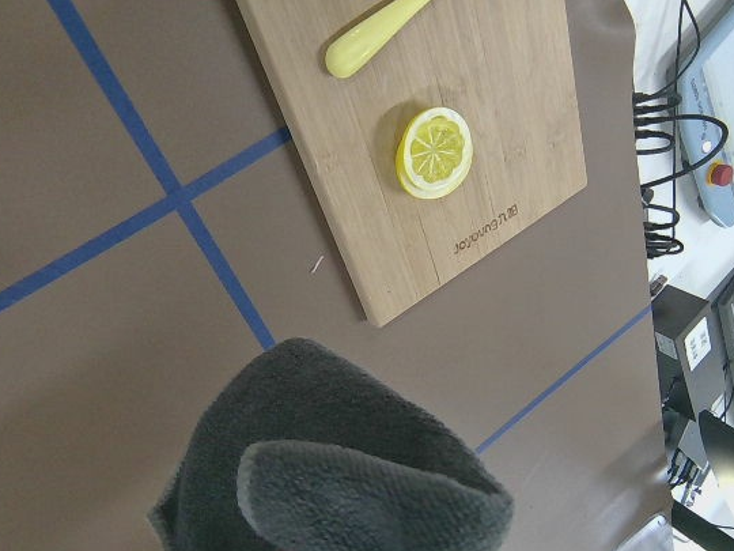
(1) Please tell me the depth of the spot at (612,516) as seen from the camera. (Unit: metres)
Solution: I'd say 0.875 m.
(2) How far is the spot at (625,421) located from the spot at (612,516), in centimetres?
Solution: It comes to 17.3 cm.
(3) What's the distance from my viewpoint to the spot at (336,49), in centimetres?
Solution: Close to 38.8 cm.
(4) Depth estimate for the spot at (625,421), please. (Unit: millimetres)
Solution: Its depth is about 796 mm.
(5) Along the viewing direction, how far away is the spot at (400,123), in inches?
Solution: About 17.3 in.
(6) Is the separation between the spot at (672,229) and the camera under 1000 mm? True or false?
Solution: True
